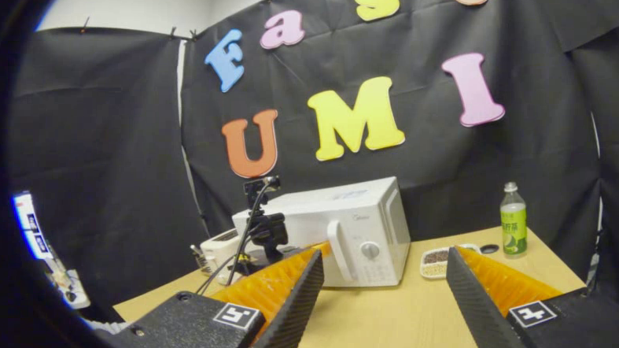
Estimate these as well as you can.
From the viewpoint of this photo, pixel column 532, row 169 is 580 mm away.
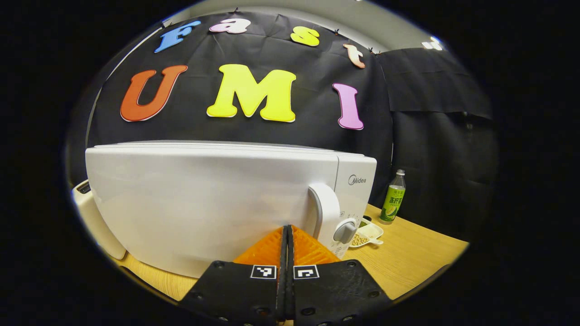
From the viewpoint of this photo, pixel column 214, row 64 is 383 mm away.
